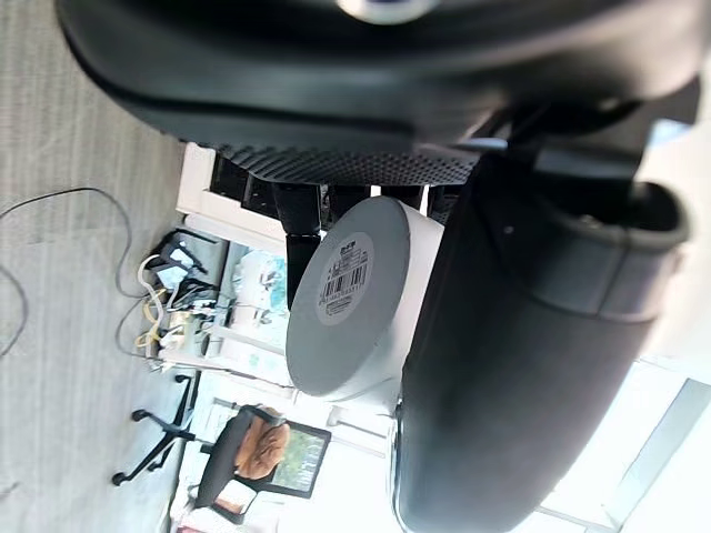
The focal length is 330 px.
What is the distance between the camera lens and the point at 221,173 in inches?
54.06

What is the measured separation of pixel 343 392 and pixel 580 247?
67 mm

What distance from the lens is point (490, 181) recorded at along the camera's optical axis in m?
0.05

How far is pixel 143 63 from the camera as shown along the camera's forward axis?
0.04 meters

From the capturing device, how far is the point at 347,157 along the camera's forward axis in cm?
8.4

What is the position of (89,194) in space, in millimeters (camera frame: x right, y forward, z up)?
(-836, 977, 259)

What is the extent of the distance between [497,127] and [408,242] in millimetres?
43

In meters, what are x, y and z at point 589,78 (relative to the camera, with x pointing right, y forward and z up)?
(0.027, 0.040, 0.025)

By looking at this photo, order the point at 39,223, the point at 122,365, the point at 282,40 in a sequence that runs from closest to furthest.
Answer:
the point at 282,40 → the point at 39,223 → the point at 122,365

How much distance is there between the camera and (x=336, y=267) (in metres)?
0.12

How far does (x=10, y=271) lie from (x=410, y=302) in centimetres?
118.3

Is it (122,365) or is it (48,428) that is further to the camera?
(122,365)

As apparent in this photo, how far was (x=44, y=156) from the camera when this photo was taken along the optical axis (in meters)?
0.82

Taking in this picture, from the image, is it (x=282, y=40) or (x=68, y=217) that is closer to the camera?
(x=282, y=40)

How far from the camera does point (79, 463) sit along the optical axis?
1.30 metres

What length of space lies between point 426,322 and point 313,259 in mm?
79

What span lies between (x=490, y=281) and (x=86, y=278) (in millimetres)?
1377

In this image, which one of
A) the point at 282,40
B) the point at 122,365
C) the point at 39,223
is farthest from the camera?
the point at 122,365

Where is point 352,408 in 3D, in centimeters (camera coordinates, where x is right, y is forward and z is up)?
(-0.5, 9.5, -3.6)

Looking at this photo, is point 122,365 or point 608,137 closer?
point 608,137

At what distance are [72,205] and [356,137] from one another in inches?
48.79

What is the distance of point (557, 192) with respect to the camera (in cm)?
4.5

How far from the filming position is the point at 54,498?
1204 millimetres
